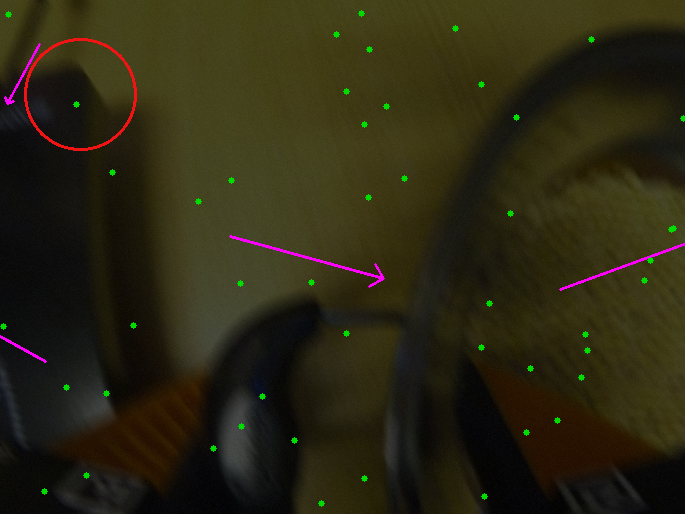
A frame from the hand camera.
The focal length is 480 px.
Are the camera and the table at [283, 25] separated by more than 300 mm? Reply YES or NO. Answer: NO
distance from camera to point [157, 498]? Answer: 78 mm, roughly.
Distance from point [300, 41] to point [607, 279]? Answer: About 183 mm, straight-line.
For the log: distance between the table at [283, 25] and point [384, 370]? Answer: Roughly 182 mm in a straight line.
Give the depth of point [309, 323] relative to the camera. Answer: 124 mm, roughly.
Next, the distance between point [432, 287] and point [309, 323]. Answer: Looks like 36 mm.
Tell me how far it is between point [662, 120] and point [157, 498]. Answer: It's about 214 mm.
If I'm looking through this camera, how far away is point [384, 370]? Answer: The camera is 171 mm from point [384, 370].
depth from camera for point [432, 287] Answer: Looks like 108 mm.
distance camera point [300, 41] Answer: The depth is 198 mm.
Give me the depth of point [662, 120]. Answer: The camera is 149 mm from point [662, 120].
